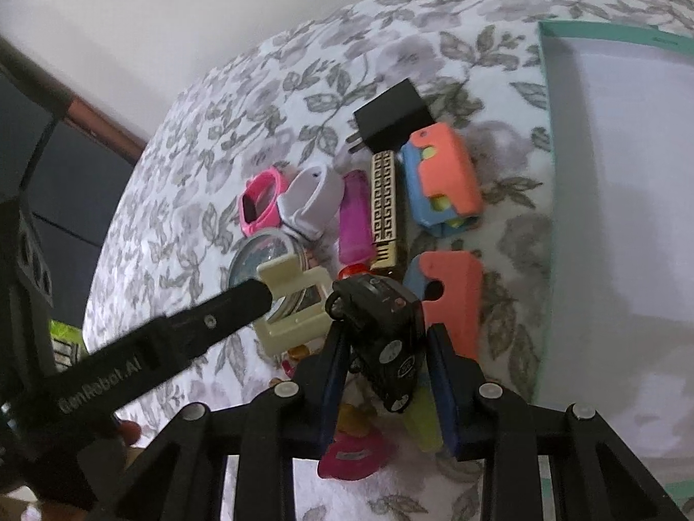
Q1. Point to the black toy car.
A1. column 381, row 335

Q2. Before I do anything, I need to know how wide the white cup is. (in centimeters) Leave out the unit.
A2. no white cup visible

